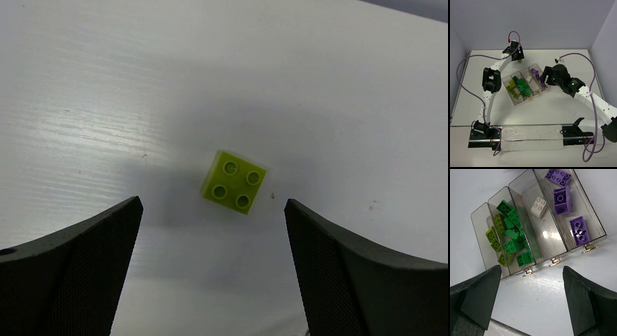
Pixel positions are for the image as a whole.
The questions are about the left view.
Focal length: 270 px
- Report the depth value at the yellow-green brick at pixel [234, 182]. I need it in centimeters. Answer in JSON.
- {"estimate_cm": 17.4}
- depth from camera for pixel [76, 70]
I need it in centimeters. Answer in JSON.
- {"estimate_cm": 16.5}
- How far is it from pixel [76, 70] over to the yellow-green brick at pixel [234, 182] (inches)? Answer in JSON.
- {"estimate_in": 4.7}
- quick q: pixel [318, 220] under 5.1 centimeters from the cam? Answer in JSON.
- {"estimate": false}
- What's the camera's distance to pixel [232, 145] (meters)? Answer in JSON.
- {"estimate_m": 0.186}
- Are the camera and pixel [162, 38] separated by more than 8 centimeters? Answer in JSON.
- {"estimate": true}
